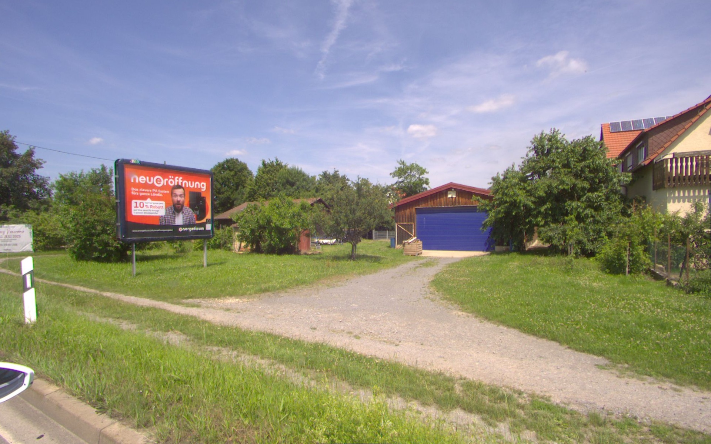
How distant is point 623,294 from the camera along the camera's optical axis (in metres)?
8.86

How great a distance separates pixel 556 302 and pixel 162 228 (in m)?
13.4

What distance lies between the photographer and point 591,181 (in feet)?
62.8

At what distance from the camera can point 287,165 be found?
184 ft

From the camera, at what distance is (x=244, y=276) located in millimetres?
13014

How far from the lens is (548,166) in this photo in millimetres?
20274

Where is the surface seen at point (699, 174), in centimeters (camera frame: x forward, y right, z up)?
(1443, 1365, 207)

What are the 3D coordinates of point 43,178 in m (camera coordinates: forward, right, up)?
(29.20, -25.10, 3.86)

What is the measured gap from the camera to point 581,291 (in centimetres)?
964

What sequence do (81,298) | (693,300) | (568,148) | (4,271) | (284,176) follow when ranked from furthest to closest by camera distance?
1. (284,176)
2. (568,148)
3. (4,271)
4. (81,298)
5. (693,300)

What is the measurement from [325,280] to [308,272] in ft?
4.67

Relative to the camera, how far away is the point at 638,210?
17683mm

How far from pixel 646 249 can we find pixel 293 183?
147ft

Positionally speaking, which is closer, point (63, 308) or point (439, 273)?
point (63, 308)

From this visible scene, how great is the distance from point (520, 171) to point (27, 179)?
35416mm

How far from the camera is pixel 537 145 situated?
2103 centimetres

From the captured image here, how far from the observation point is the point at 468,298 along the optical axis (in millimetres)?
9160

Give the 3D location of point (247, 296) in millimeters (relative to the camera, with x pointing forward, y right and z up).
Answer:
(10463, -3132, -1863)

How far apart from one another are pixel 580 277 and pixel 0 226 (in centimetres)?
3368

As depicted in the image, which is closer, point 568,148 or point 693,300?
point 693,300

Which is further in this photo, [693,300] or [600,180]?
[600,180]

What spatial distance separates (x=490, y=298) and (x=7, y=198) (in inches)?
1374

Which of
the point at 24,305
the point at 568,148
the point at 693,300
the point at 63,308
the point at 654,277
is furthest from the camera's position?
the point at 568,148
